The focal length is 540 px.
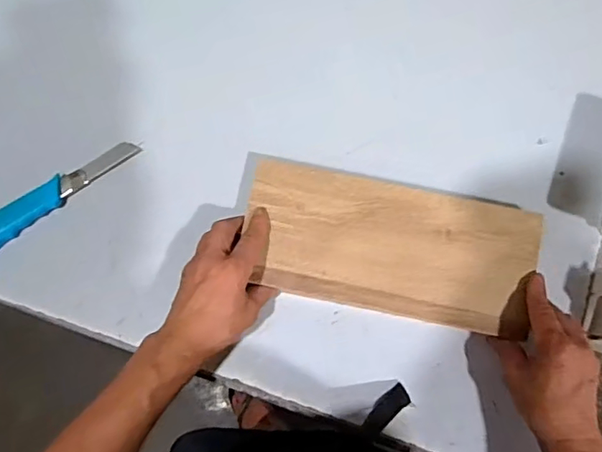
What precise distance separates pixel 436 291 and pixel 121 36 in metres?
0.466

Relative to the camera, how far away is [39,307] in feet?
1.941

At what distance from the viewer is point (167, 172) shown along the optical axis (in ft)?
2.066

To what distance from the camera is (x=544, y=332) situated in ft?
1.591

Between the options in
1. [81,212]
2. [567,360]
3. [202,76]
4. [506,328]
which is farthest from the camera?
[202,76]

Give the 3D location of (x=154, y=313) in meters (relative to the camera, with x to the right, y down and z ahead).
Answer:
(-0.160, 0.096, 0.592)

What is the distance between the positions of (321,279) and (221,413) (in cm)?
102.0

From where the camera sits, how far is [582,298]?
578mm

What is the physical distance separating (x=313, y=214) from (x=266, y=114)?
0.193m

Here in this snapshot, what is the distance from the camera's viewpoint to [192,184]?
63.5 centimetres

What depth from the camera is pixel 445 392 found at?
0.562m

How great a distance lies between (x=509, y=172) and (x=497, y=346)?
20.1 cm

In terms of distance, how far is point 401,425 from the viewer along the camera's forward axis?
55.6 centimetres

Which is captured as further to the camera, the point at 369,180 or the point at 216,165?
the point at 216,165

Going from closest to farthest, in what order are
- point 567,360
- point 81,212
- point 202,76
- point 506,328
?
point 567,360, point 506,328, point 81,212, point 202,76

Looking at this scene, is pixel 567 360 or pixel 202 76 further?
pixel 202 76

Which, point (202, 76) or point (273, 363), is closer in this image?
point (273, 363)

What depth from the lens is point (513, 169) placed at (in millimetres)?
619

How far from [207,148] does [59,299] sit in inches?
9.45

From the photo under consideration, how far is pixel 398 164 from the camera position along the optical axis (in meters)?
0.679

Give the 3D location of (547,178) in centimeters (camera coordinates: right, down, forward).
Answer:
(27.1, -5.2, 60.1)

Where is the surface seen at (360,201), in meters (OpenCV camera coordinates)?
(0.061, -0.025, 0.565)

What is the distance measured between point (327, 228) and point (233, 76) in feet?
0.834
